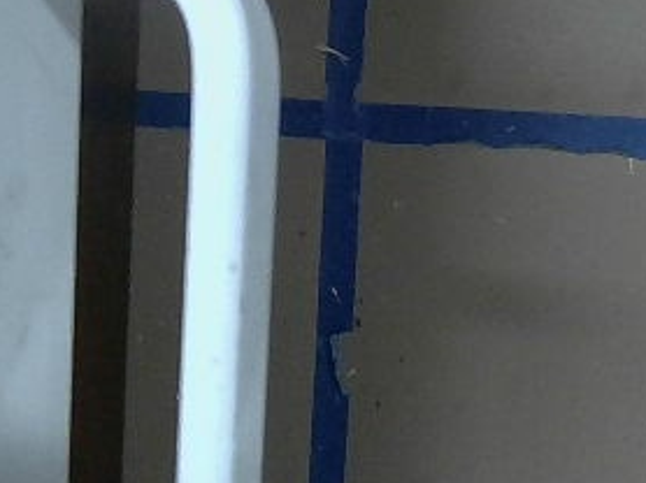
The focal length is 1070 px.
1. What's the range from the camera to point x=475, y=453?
I'd say 27.4 centimetres.
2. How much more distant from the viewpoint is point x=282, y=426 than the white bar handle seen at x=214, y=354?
Looks like 16.2 centimetres.
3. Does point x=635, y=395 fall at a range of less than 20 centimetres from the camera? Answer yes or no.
No
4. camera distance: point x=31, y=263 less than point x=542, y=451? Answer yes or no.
Yes
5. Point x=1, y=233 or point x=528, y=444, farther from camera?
Point x=528, y=444 is the more distant one.
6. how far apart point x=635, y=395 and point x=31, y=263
I'd say 16.7 centimetres.
